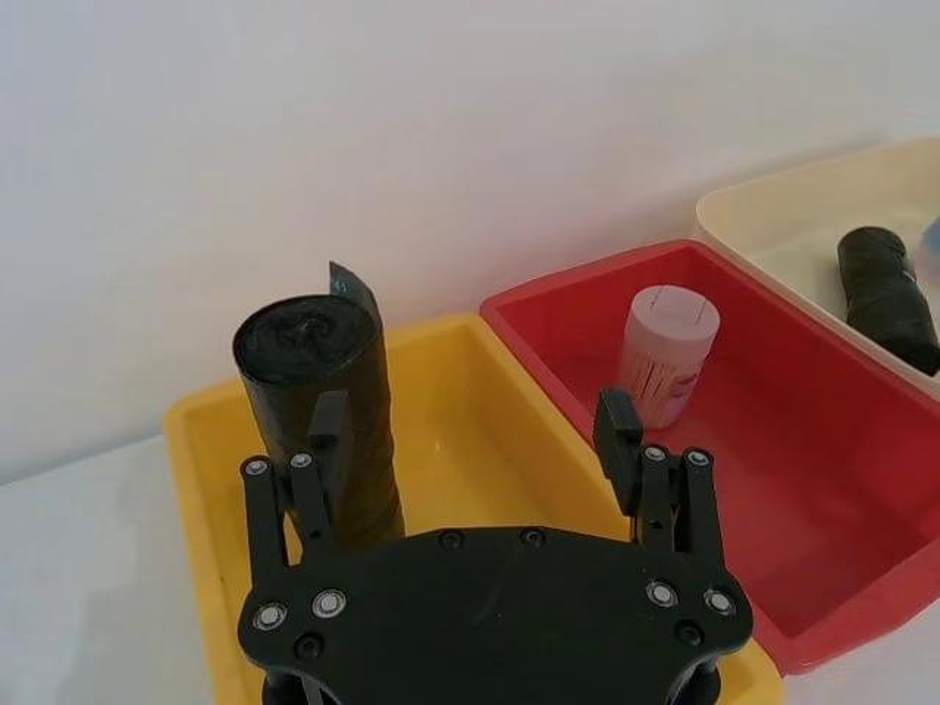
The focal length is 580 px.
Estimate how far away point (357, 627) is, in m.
0.096
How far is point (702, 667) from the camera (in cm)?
10.0
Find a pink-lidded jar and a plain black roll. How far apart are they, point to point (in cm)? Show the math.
Pink-lidded jar: at (673, 323), depth ≈ 33.6 cm
Plain black roll: at (889, 312), depth ≈ 41.5 cm
Gap across the image ≈ 18.6 cm
Depth gap = 41.5 − 33.6 = 7.9 cm
Straight-line distance = √(gap across the image² + depth gap²) = √(18.6² + 7.9²) = 20.2 cm
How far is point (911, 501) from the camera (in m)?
0.335
